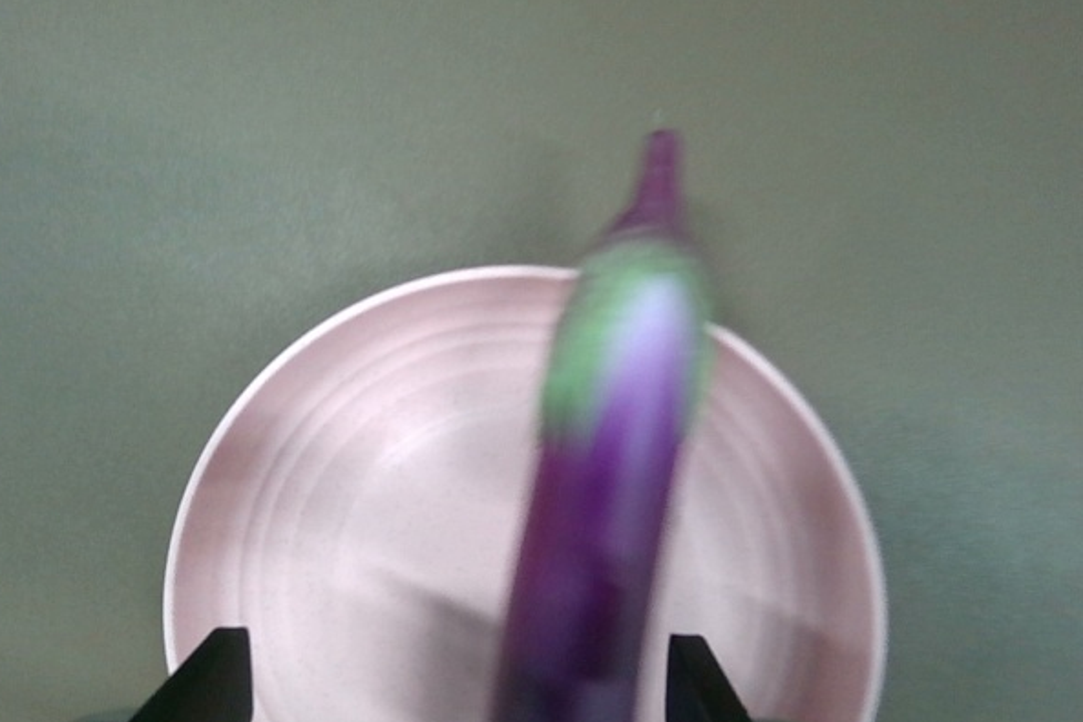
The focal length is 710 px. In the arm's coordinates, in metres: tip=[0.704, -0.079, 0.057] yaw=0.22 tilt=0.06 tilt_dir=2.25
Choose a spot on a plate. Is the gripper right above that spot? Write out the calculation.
Plate: pixel (349, 516)
Spot straight below the gripper: (475, 606)
Error right in the image ≈ -0.038 m
Error up in the image ≈ 0.029 m
Image right, in the arm's axes = (cos(yaw), sin(yaw)) = (cos(0.22), sin(0.22)) = (0.976, 0.218)
Image up, in the arm's axes = (-sin(yaw), cos(yaw)) = (-0.218, 0.976)
Move = error right × image right + error up × image up = -0.038 × (0.976, 0.218) + 0.029 × (-0.218, 0.976) = (-0.043, 0.020) m
New position = tip + move = (0.704, -0.079) + (-0.043, 0.020) = (0.661, -0.059) m
Length of the move = √((-0.043)² + 0.020²) = 0.047 m
Lined up (within 0.02 m)? 0.047 ≥ 0.02, so no
